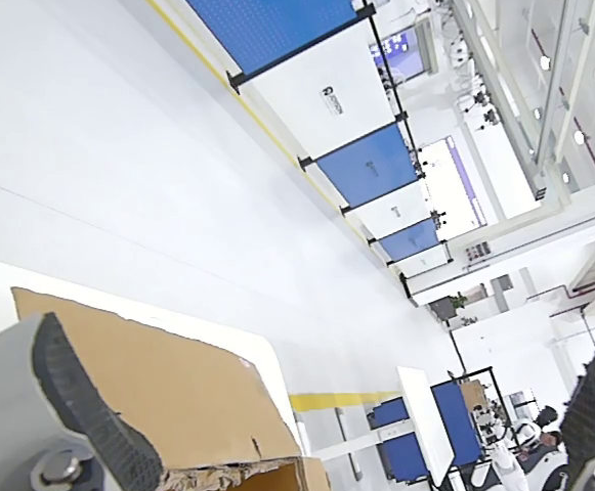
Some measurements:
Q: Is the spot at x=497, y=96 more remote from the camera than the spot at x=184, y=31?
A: Yes
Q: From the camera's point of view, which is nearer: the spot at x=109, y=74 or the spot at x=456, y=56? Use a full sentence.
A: The spot at x=109, y=74 and the spot at x=456, y=56 differ in depth, and the closer of them is the spot at x=109, y=74.
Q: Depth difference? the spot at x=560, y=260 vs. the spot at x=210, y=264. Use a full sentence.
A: Relative to the camera, the spot at x=560, y=260 is deeper than the spot at x=210, y=264 by 4.7 meters.
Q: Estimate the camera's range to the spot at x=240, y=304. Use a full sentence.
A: The z-distance from the camera to the spot at x=240, y=304 is 2.5 meters.
